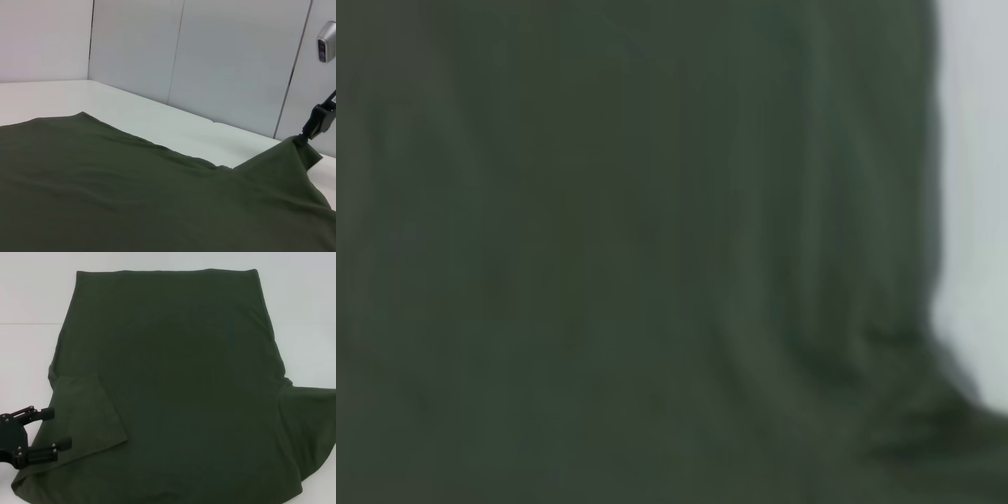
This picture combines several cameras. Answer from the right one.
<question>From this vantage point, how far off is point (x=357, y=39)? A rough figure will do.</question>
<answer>48 centimetres</answer>
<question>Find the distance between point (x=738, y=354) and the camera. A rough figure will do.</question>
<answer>34 centimetres</answer>
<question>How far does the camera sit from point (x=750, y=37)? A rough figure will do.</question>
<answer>37 centimetres</answer>
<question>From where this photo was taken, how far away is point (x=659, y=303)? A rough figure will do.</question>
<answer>36 centimetres</answer>
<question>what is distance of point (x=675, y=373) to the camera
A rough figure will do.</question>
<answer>35 centimetres</answer>
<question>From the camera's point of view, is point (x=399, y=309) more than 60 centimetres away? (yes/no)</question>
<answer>No</answer>
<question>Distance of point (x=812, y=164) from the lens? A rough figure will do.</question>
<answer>34 centimetres</answer>
